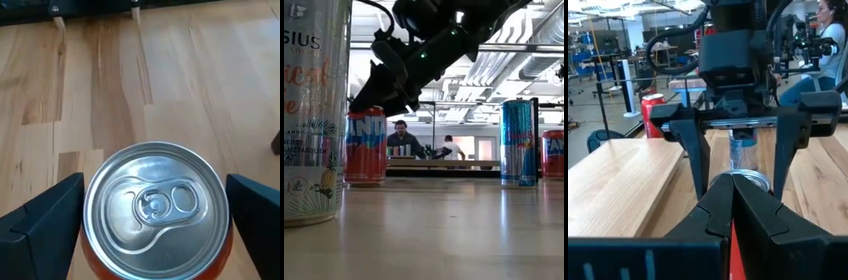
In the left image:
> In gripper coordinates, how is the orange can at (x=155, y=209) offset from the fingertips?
left: 0.2 inches, down: 0.1 inches and back: 0.6 inches
